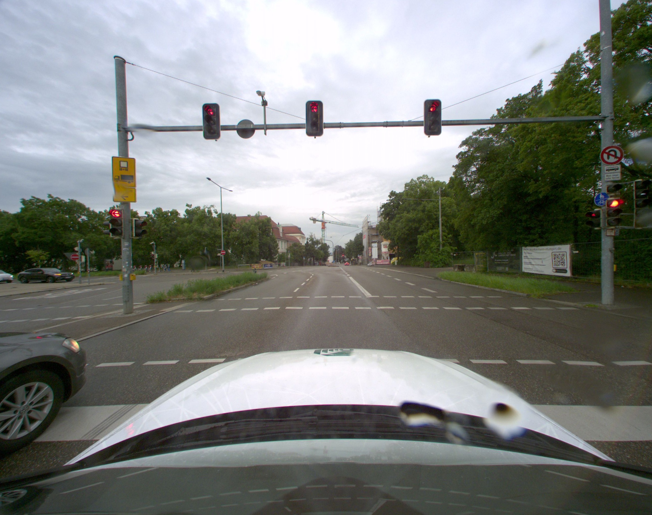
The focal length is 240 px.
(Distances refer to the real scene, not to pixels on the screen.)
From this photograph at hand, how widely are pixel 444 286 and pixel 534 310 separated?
630 centimetres

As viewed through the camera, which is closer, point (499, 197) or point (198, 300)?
point (198, 300)

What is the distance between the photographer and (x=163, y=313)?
23.7 ft

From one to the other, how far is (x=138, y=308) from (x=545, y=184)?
1922 centimetres

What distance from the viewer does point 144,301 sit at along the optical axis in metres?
10.6

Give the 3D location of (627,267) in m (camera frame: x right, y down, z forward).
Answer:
(13.53, 0.51, 11.12)

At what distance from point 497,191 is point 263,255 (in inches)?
2079

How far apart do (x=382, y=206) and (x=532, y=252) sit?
32.2 metres

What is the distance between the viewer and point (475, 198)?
17.9 m

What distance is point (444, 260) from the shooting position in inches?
1292

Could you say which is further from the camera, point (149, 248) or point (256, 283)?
point (149, 248)

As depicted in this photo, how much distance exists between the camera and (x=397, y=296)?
31.6ft

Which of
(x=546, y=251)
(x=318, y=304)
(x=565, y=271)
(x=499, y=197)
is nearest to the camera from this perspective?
(x=318, y=304)

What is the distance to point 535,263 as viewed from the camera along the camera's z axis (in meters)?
15.7

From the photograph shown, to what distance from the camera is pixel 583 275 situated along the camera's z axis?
1338 cm

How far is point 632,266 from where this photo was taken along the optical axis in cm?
1079

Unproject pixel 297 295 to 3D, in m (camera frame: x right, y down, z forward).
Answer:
(-1.34, 1.61, 10.02)

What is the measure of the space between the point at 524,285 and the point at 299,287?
10.4m

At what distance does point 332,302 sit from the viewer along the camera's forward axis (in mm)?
8303

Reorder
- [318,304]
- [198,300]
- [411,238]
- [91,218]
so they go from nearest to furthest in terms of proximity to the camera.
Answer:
1. [318,304]
2. [198,300]
3. [411,238]
4. [91,218]

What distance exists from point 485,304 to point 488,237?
13717 mm

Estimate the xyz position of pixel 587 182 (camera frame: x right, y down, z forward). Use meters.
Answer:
(11.00, -3.11, 10.44)
